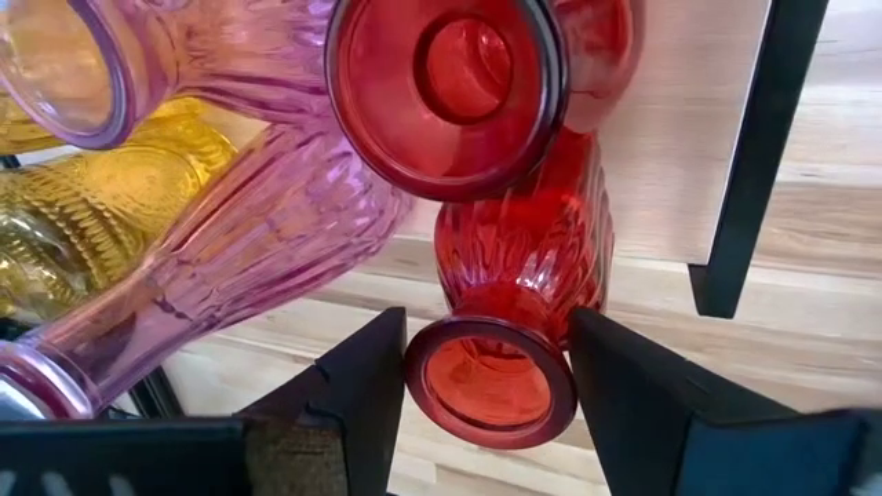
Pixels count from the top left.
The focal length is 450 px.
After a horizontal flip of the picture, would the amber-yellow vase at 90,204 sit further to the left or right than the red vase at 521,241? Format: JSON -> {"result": "right"}
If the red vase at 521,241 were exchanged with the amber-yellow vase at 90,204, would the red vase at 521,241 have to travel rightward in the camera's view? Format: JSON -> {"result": "no"}
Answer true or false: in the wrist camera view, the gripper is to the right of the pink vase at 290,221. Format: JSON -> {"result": "true"}
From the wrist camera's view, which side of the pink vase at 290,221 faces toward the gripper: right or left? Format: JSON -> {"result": "right"}
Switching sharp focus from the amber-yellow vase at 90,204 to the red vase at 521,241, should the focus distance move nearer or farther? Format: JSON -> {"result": "nearer"}
